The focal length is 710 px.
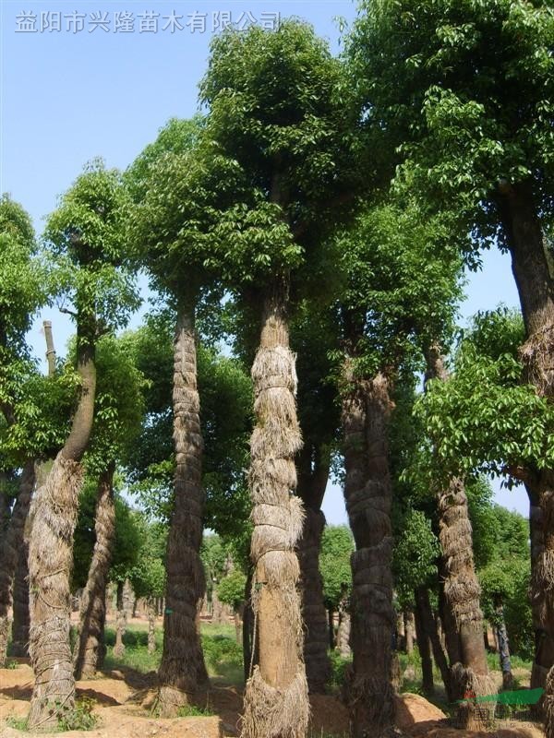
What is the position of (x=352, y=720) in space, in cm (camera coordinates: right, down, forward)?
(128, 598, 1209)

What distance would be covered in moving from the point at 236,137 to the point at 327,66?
1.97 m

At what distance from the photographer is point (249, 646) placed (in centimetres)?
2395

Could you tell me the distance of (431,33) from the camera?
32.7ft

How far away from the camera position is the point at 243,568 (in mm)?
35094

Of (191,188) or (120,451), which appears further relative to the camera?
(120,451)

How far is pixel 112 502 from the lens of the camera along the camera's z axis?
70.8 feet

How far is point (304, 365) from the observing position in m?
20.0

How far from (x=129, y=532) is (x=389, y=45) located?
2241cm

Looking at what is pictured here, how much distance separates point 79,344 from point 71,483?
113 inches

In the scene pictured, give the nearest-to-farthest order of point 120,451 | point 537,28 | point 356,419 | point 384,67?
point 537,28
point 384,67
point 356,419
point 120,451

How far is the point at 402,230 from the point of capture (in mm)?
17219

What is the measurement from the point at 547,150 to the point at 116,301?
8.67 metres

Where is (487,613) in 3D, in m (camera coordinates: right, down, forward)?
(9.95, 11.56, 33.56)

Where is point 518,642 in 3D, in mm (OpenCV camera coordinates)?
(11726, 13296, 34562)

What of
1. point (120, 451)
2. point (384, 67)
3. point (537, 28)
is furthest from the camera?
point (120, 451)

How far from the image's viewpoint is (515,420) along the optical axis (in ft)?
28.3

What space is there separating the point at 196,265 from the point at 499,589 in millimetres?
25665

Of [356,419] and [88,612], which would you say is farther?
[88,612]

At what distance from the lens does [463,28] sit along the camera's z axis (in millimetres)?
9359

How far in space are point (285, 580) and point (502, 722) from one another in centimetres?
725

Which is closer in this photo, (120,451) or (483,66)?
(483,66)

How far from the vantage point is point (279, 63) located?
11.8 m
